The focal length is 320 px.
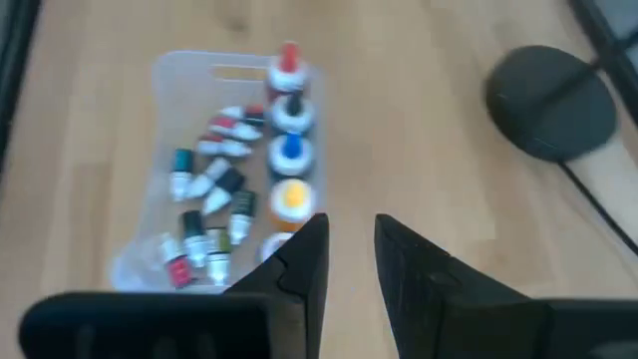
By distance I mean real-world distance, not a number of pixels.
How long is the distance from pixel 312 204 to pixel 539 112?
307 millimetres

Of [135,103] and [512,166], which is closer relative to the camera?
[135,103]

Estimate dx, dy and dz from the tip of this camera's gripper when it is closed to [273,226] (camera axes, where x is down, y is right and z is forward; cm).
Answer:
(2.5, -5.2, 19.4)

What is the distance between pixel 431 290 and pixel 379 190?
272 millimetres

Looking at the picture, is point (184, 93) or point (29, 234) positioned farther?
point (184, 93)

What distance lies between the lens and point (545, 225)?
34.2cm

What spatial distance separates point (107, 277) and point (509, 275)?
370mm

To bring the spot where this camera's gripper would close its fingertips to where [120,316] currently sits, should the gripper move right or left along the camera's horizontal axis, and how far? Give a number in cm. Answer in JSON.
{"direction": "left", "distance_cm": 3.2}

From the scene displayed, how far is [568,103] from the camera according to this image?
14.61 inches

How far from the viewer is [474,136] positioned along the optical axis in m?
0.371

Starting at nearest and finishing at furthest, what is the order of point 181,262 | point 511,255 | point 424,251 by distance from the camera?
point 424,251
point 181,262
point 511,255

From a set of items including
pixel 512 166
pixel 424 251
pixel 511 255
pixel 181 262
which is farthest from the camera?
pixel 512 166

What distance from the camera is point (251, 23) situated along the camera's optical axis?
15.27 inches

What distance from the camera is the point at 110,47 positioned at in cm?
35.0

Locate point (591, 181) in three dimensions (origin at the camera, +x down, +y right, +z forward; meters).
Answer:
(0.002, 0.318, 0.370)

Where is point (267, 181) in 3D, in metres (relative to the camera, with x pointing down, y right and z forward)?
(0.001, -0.049, 0.318)

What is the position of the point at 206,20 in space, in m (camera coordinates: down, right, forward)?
(-0.190, -0.131, 0.381)

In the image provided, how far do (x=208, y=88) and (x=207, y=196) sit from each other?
124mm

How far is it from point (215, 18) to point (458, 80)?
0.304 metres

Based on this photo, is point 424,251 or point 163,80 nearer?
point 424,251

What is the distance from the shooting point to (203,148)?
0.995ft

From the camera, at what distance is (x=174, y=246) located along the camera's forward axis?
268 millimetres

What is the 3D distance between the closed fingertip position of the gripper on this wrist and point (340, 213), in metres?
0.208

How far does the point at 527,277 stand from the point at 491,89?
21.5cm

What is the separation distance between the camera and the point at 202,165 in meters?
0.315

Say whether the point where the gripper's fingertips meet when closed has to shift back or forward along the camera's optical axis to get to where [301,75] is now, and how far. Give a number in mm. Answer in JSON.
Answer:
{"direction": "forward", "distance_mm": 146}

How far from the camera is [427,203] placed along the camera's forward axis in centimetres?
33.3
